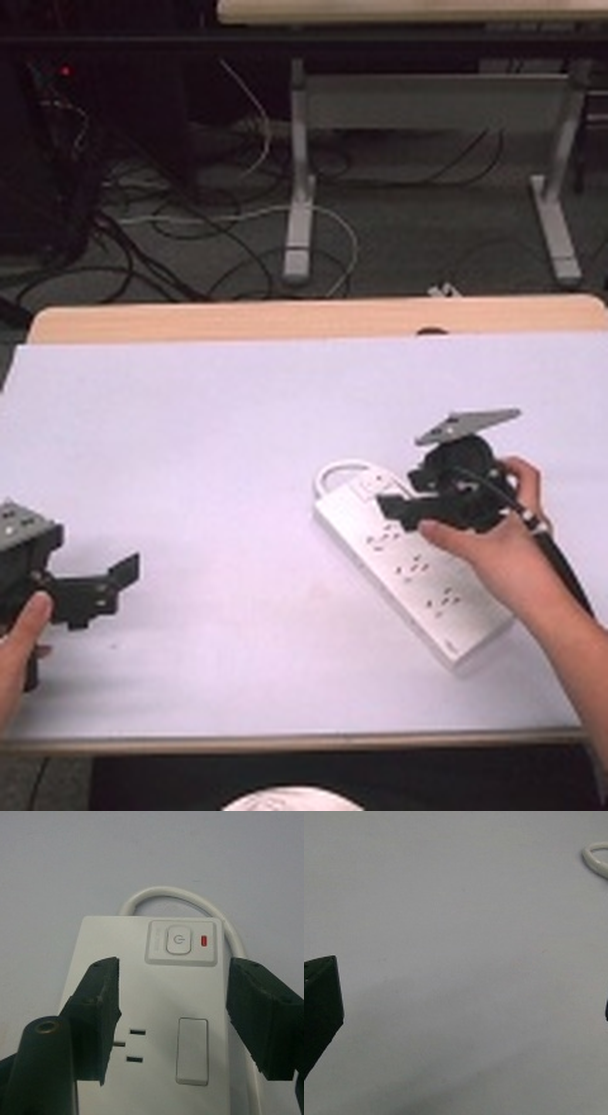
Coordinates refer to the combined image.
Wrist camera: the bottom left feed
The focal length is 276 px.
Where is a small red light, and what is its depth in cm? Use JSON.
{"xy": [205, 942], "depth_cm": 15.1}
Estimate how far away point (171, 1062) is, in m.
0.124
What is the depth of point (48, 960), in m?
0.187
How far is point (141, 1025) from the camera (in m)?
0.134
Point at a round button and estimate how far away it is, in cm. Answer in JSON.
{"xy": [176, 942], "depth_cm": 15.3}
